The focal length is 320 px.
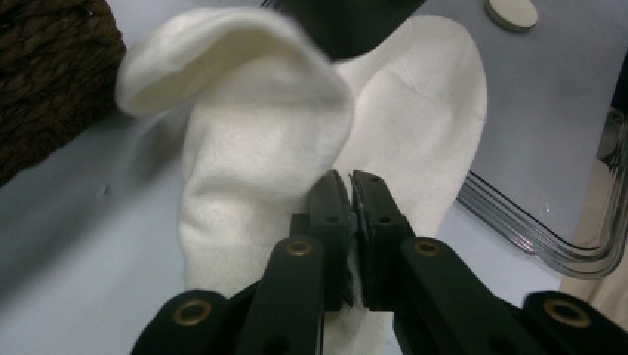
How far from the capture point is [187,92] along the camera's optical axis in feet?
0.278

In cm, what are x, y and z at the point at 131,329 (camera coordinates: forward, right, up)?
(9.4, -5.4, -4.5)

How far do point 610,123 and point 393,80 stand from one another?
0.498 feet

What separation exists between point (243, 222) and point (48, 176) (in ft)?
0.238

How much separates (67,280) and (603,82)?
0.296 meters

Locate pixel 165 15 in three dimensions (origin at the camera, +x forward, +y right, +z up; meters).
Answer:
(0.147, -0.068, 0.075)

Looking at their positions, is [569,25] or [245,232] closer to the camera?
[245,232]

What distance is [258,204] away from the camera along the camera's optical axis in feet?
0.291

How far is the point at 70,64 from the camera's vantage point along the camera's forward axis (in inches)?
3.68

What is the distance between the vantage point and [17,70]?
84 mm

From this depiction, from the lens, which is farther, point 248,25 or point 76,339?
point 76,339

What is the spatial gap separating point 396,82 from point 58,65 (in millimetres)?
115

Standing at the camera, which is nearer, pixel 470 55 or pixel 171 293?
pixel 171 293

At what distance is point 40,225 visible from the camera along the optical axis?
3.94 inches

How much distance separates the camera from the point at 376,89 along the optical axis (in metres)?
0.129

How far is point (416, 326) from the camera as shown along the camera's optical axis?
63 mm

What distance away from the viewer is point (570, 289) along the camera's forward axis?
132mm

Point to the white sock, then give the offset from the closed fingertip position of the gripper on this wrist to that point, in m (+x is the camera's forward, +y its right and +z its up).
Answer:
(296, 148), offset (-0.025, -0.015, 0.014)
